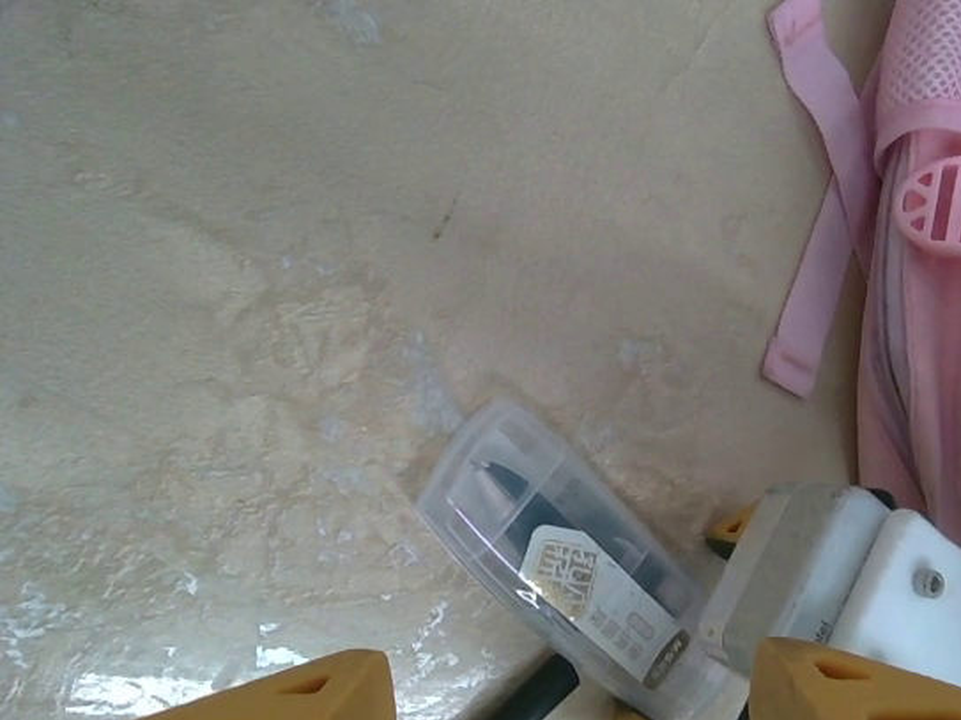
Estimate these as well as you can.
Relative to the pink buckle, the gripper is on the left.
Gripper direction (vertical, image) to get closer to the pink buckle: up.
